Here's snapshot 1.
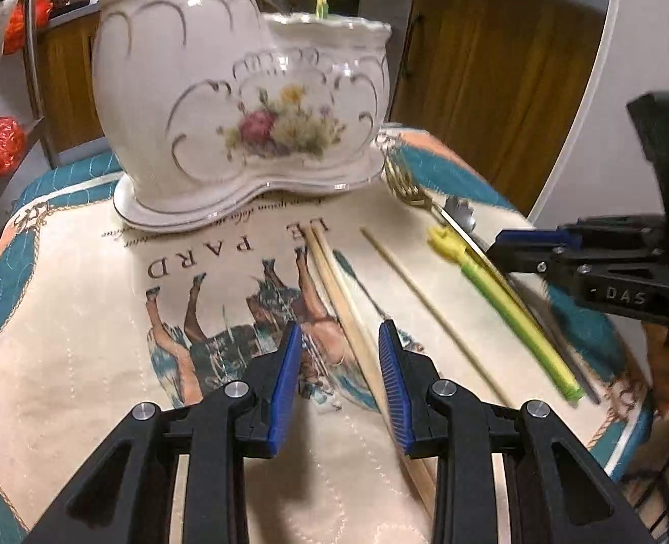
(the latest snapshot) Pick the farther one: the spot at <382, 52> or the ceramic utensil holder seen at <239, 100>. the spot at <382, 52>
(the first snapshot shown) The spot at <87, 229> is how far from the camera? 16.1 cm
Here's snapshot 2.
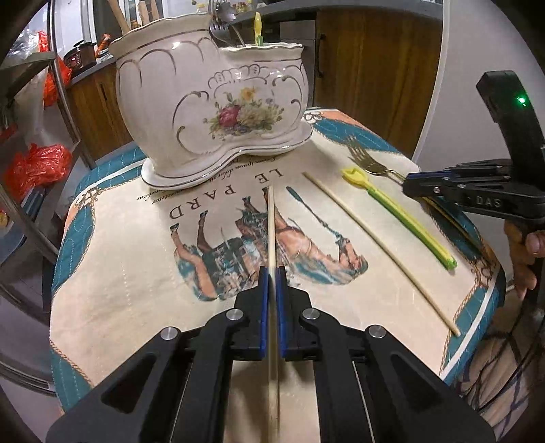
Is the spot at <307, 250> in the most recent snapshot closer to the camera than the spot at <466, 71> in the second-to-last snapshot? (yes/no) yes
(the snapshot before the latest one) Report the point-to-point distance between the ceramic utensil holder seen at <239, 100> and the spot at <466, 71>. 49.7 cm
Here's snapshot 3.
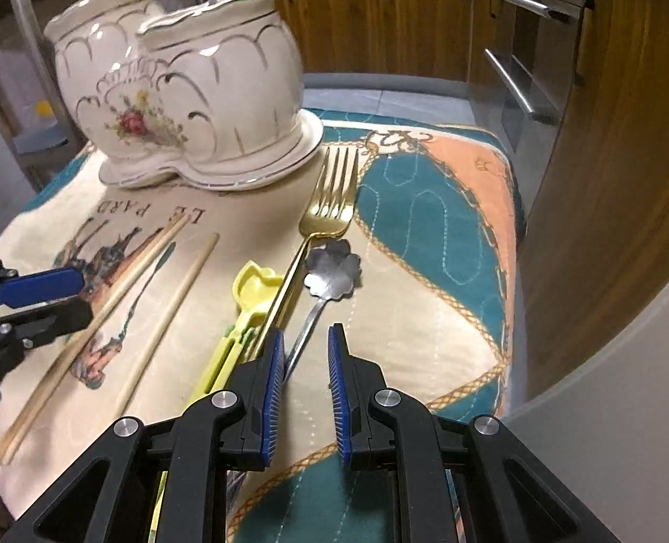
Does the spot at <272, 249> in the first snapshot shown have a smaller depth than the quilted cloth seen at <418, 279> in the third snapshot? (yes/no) no
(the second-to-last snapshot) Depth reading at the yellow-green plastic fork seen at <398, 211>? 15.5 cm
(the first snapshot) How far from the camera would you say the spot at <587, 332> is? 15.2 cm
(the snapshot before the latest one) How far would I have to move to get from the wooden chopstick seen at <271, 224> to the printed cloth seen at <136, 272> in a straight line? 11.1 cm
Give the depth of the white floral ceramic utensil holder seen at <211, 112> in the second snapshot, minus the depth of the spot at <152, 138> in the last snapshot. -3.3 cm
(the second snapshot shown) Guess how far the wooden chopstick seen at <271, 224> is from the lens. 15.7 cm
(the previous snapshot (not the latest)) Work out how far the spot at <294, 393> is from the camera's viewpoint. 8.4 cm
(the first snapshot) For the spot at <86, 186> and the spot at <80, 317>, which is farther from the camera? the spot at <86, 186>
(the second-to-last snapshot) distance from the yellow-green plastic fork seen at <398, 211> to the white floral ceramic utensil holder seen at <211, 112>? 17.0 cm
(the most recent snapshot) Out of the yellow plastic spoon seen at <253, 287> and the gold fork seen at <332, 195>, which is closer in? the yellow plastic spoon
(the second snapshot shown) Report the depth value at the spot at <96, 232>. 15.6 cm
